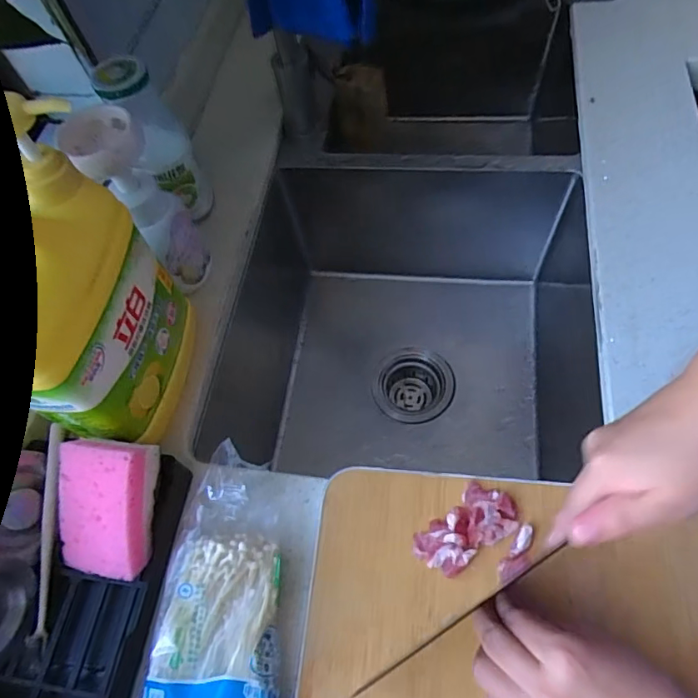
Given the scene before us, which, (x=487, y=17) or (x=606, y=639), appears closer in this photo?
(x=606, y=639)

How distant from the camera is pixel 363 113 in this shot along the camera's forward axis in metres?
0.691

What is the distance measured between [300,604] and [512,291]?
518 mm

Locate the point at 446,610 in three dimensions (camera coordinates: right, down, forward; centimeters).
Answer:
(6.8, 18.0, 35.6)

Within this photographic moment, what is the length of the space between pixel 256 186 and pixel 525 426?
43.7cm

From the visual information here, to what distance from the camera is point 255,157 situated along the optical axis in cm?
61.5

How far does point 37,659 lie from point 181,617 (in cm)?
12.0

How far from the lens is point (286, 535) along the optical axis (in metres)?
0.403

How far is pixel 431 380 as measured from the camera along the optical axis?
72.3 cm

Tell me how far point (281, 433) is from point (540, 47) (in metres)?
0.669

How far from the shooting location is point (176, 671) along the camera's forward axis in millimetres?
332

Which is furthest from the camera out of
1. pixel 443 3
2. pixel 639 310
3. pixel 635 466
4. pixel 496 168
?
pixel 443 3

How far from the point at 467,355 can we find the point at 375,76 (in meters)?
0.384

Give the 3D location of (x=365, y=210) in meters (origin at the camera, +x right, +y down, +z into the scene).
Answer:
(0.021, -0.176, 0.654)

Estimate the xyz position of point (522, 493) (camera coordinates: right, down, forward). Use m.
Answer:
(0.130, 0.108, 0.386)

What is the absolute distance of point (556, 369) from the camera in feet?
2.219

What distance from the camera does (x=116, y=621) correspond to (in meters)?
0.391

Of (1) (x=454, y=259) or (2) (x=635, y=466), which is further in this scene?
(1) (x=454, y=259)

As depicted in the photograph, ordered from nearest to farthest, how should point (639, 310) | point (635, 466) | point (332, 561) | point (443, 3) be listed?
point (635, 466) → point (332, 561) → point (639, 310) → point (443, 3)

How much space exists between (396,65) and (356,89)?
0.154 meters

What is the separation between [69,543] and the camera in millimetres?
375

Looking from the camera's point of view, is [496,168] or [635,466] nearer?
[635,466]

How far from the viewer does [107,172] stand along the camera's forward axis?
1.282ft
